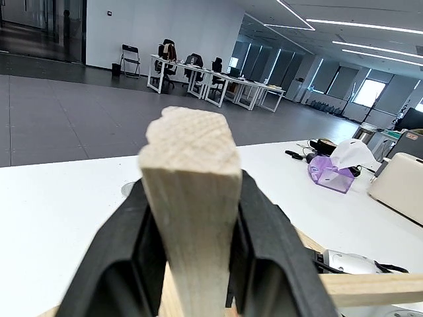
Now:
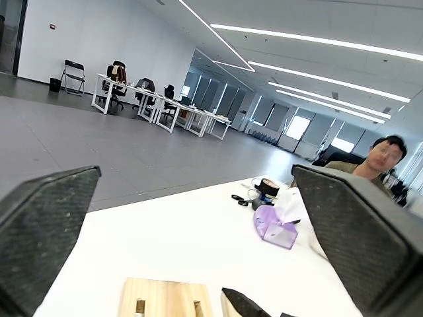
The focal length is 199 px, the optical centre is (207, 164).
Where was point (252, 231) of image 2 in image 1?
[305, 179]
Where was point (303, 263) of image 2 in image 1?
[359, 207]
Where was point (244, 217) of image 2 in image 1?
[297, 169]
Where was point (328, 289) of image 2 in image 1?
[383, 228]
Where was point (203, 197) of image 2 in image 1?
[258, 151]
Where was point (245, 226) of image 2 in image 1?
[299, 174]
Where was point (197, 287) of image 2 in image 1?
hidden
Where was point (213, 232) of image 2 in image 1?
[268, 175]
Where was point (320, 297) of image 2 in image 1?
[374, 231]
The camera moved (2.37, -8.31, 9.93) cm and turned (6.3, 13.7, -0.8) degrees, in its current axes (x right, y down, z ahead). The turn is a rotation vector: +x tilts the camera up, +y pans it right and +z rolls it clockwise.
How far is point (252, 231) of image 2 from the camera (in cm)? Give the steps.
Match in image 1: (305, 179)
Lens distortion: small
Corrected for the turn = (305, 179) rotated by (-6.3, -13.7, 0.8) degrees = (252, 200)
Disparity in y = 200 - 231 = -31 px
Pixels from centre = 200 - 164 = 36 px
Depth = (focal length * move down - pixels from centre * move ahead) / disparity = (199 * (-8.31) - 36 * 9.93) / (-31) = (-1653.69 - 357.48) / (-31) = -2011.17 / (-31) = 64.9 cm
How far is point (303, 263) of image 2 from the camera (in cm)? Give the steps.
Match in image 1: (359, 207)
Lens distortion: small
Corrected for the turn = (359, 207) rotated by (-6.3, -13.7, 0.8) degrees = (297, 225)
Disparity in y = 225 - 263 = -38 px
Pixels from centre = 225 - 164 = 61 px
Depth = (focal length * move down - pixels from centre * move ahead) / disparity = (199 * (-8.31) - 61 * 9.93) / (-38) = (-1653.69 - 605.73) / (-38) = -2259.42 / (-38) = 59.5 cm
